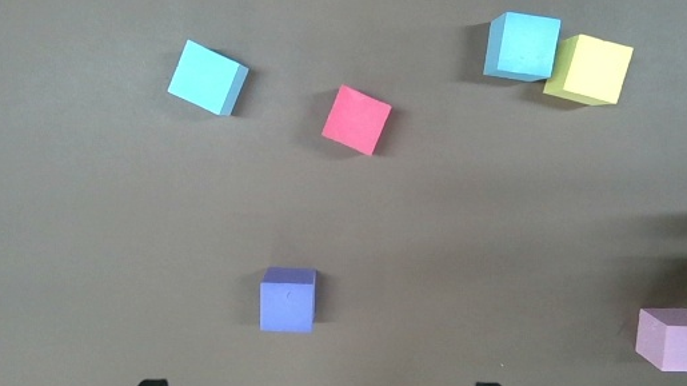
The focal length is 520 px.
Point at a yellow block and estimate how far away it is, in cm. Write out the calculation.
Location: (591, 64)
Edges: (555, 61), (623, 80)
Size in the image = sqrt((623 - 555)^2 + (80 - 61)^2) = 71 px
Physical size ≈ 7.4 cm
Depth = focal length * physical size / size in the image = 520 * 7.4 / 71 = 54.2 cm
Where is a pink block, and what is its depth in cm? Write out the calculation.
Location: (356, 118)
Edges: (330, 109), (381, 131)
Size in the image = sqrt((381 - 330)^2 + (131 - 109)^2) = 56 px
Physical size ≈ 5.9 cm
Depth = focal length * physical size / size in the image = 520 * 5.9 / 56 = 54.8 cm
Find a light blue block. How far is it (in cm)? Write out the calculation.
Location: (208, 80)
Edges: (196, 105), (219, 54)
Size in the image = sqrt((219 - 196)^2 + (105 - 54)^2) = 56 px
Physical size ≈ 5.9 cm
Depth = focal length * physical size / size in the image = 520 * 5.9 / 56 = 54.8 cm
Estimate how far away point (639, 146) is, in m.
0.63
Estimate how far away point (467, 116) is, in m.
0.62
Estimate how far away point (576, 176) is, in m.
0.64
